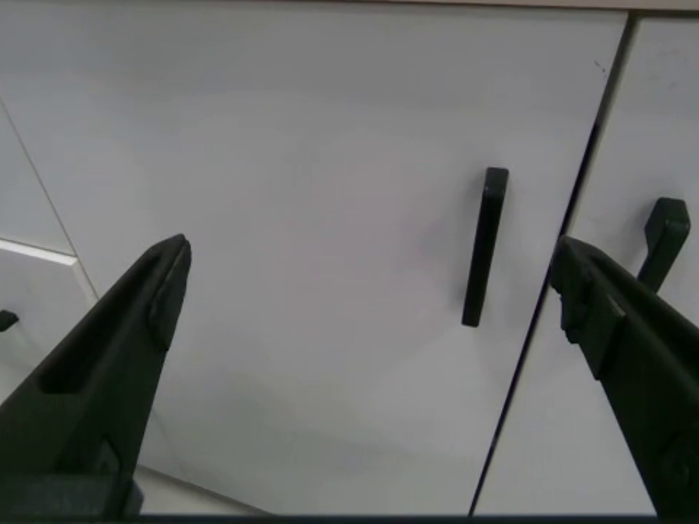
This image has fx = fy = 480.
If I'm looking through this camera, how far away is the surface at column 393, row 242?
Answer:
It's roughly 30.4 centimeters from the lens.
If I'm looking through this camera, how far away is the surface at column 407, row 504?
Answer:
It's roughly 48.0 centimeters from the lens.
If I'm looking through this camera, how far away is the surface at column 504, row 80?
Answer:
It's roughly 22.4 centimeters from the lens.
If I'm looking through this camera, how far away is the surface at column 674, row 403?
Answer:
It's roughly 8.0 centimeters from the lens.
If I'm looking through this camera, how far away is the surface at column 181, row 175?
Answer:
It's roughly 32.9 centimeters from the lens.
